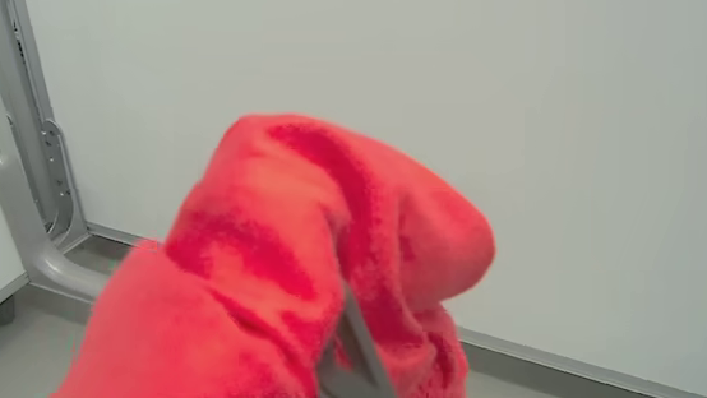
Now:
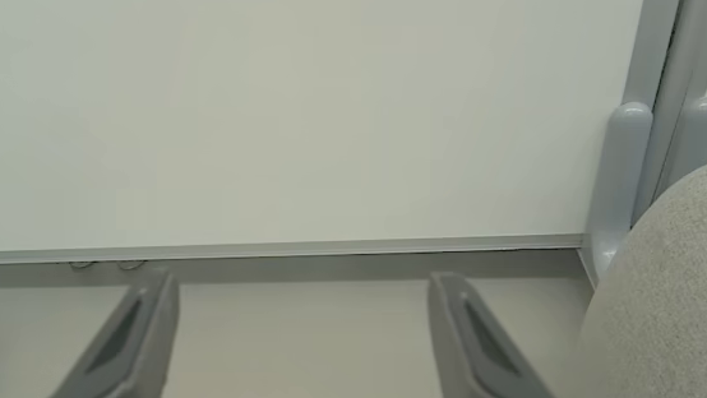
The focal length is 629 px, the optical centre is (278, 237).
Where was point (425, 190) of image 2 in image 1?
[661, 332]
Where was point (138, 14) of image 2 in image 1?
[414, 84]
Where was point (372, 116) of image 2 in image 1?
[626, 242]
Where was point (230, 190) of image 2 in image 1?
hidden
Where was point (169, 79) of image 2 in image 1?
[422, 150]
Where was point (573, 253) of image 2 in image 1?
out of view
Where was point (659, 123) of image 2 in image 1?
out of view
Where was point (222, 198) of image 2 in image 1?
hidden
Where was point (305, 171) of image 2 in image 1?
[532, 274]
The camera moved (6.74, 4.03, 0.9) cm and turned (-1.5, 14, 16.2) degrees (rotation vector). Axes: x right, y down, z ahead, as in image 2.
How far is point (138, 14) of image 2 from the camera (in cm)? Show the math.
Match in image 1: (414, 84)
Lens distortion: small
With the camera's turn undone = (414, 84) rotated by (1.5, -14, -16.2) degrees = (211, 59)
Parallax in x = 211 - 138 = 73 px
Pixels from centre = 211 - 278 = -67 px
Depth = (focal length * move right - pixels from centre * move ahead) / parallax = (629 * 6.74 - (-67) * 0.9) / 73 = (4239.46 - (-60.3)) / 73 = 4299.76 / 73 = 58.9 cm
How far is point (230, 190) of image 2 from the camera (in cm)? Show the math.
Match in image 1: hidden, so can't triangulate
Depth by eye ~ 70.5 cm
